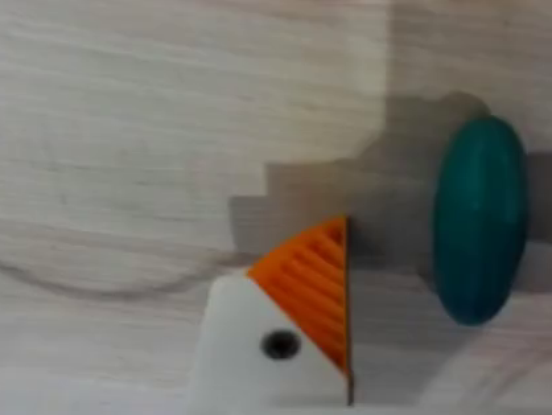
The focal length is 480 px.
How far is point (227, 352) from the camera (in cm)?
11.7
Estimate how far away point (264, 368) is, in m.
0.112
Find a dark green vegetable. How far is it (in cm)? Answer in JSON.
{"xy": [480, 222], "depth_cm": 16.1}
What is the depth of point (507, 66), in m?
0.165
